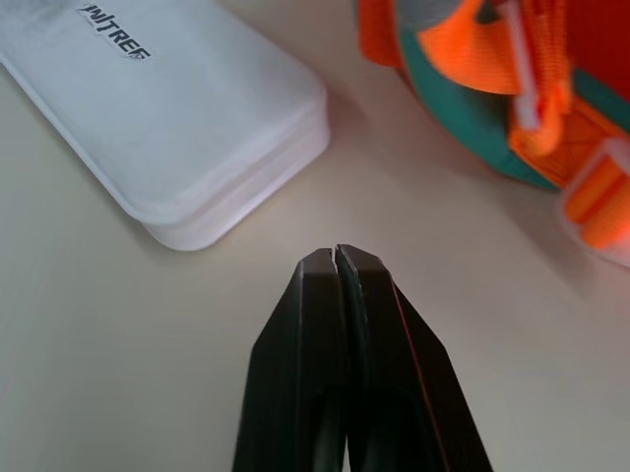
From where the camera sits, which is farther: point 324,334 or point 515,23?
point 515,23

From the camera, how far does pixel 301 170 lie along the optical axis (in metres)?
0.160

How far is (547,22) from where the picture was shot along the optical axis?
10.0cm

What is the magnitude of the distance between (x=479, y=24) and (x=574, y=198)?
0.065 metres

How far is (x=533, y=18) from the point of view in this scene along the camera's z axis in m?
0.100

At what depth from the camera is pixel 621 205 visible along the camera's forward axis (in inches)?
4.49

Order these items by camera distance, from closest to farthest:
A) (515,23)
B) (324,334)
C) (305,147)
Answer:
(324,334) → (515,23) → (305,147)

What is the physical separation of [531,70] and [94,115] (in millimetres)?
149

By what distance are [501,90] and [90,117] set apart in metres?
0.143

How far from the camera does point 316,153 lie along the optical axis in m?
0.158

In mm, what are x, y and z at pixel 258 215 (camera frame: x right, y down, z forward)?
(-20, -8, 154)

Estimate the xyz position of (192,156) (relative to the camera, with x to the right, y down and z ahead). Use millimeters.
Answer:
(-40, -27, 132)

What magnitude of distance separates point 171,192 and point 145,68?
0.065 metres

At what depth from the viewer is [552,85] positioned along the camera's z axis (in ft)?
0.353

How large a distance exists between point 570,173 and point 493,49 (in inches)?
2.16

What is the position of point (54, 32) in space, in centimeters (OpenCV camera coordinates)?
(-11.2, -8.9, 16.8)

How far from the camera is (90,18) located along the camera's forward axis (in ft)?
0.560

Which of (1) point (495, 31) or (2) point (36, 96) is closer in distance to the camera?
(1) point (495, 31)

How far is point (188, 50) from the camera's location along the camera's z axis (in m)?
0.159

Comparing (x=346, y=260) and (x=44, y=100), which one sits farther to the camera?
(x=44, y=100)

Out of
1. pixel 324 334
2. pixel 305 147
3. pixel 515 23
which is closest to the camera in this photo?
pixel 324 334

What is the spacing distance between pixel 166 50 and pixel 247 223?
0.081m

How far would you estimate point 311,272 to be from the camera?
7.6 cm
